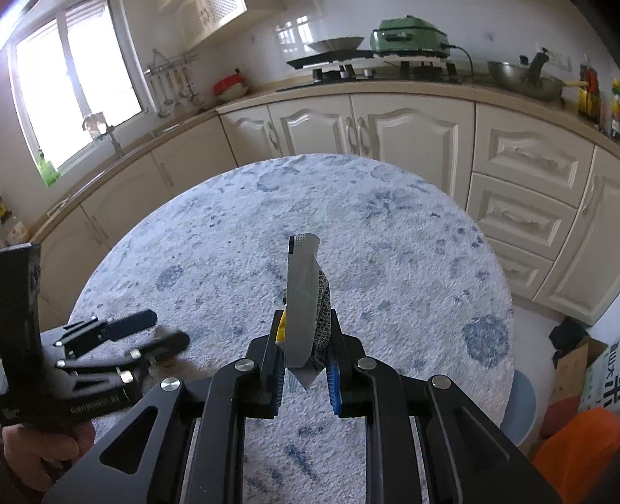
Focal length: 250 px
- what's the real distance the spot at [109, 277] to the spot at [295, 284]
- 36.0 cm
- Range to the spot at [195, 346]?
- 17.6 cm
- Give the depth of the spot at [285, 162] relative to the camera.
- 41.3 cm
- Is the spot at [295, 284] further away from the camera than the spot at [353, 257]? (yes/no)
- no
- Who is nearer to the camera, the spot at [129, 253] or the spot at [126, 92]?
- the spot at [129, 253]
- What's the distance to the spot at [109, 277] from the camera position?
- 28.1 cm
